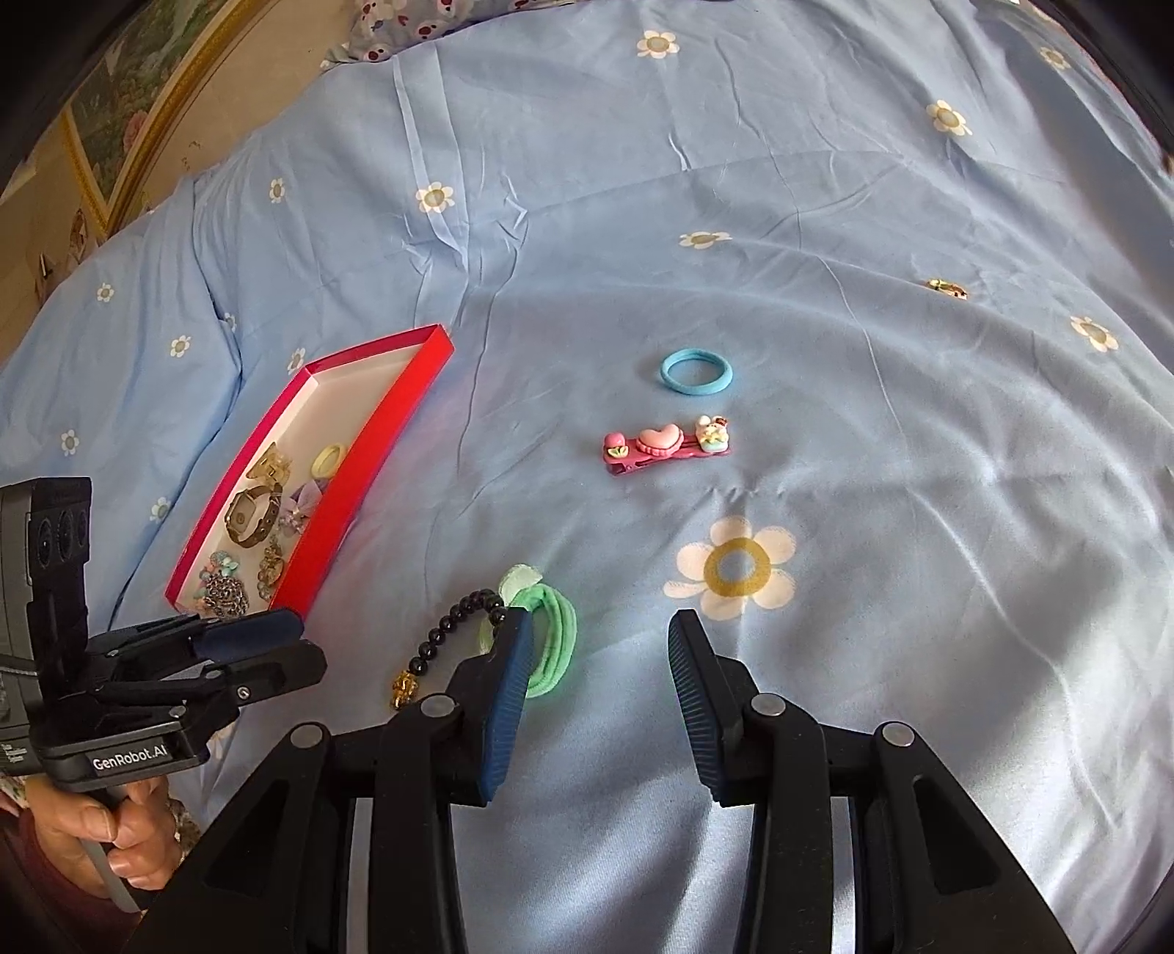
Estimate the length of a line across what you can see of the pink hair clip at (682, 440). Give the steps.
True size ≈ 5.8 cm
Edge pixels: (602, 456), (727, 432)
Size in pixels = sqrt((727 - 602)^2 + (456 - 432)^2) = 127 px
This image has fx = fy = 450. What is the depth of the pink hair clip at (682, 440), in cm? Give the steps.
Depth = focal length * true size / size in pixels = 450 * 5.8 / 127 = 20.6 cm
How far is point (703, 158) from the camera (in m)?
0.349
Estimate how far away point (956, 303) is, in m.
0.183
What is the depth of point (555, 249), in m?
0.410
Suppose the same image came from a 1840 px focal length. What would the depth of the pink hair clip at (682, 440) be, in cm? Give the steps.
Depth = focal length * true size / size in pixels = 1840 * 5.8 / 127 = 84.0 cm
